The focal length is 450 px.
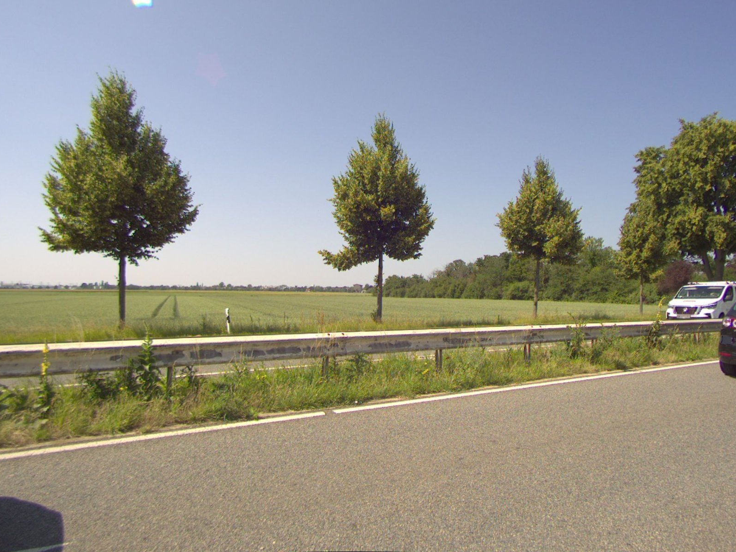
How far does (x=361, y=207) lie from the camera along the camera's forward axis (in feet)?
77.3

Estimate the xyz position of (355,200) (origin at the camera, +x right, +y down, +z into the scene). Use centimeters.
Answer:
(-61, -368, 2315)

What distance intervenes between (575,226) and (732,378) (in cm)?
2314

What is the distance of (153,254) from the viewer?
1888 cm

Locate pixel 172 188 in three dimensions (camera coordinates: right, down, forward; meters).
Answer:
(-7.86, -3.37, 18.06)

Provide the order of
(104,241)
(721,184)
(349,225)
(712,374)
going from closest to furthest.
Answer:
(712,374) < (104,241) < (349,225) < (721,184)

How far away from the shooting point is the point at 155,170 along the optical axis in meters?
18.0

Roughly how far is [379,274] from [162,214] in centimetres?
1125

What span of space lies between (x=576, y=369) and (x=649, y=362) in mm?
2111

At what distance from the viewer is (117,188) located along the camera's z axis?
53.5 ft

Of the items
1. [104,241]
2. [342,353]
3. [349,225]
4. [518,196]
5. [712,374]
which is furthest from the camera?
[518,196]

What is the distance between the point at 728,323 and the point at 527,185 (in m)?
23.8

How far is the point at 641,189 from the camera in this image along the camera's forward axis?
42178 millimetres

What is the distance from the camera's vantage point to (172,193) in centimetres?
1772

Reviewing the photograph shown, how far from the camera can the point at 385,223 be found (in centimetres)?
2355

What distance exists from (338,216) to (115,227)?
37.6ft

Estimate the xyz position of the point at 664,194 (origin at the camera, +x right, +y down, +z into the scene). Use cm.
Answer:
(2892, -760, 4484)

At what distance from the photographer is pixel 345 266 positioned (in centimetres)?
2381

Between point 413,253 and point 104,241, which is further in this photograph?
point 413,253

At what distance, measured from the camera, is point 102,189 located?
1619 cm

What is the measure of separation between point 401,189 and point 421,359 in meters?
16.3

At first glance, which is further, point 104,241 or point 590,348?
point 104,241

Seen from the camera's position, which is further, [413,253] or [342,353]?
[413,253]
